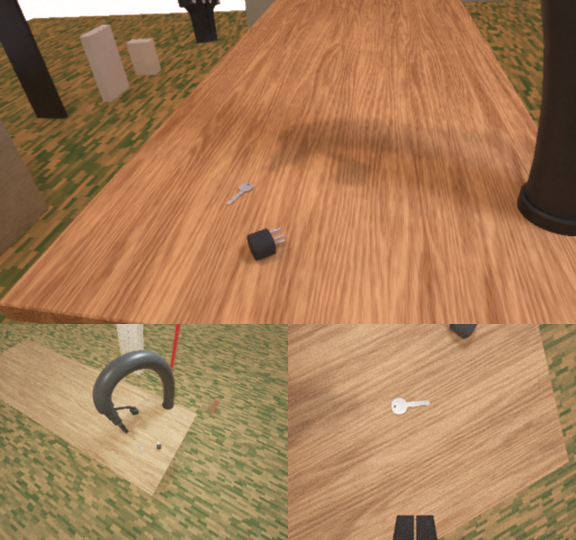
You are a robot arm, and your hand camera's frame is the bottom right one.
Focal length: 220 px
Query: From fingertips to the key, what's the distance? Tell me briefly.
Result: My estimate: 20.7 cm.
